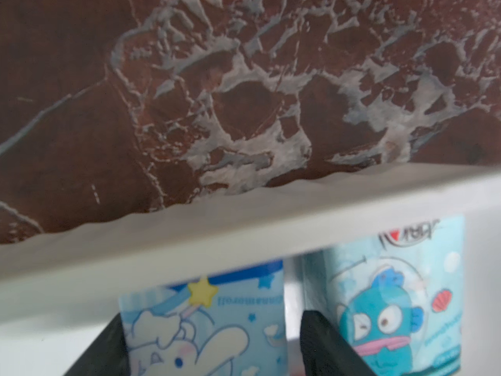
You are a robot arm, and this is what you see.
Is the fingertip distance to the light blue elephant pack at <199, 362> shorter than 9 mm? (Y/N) N
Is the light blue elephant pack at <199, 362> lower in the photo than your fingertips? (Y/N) Y
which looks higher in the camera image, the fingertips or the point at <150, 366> the fingertips
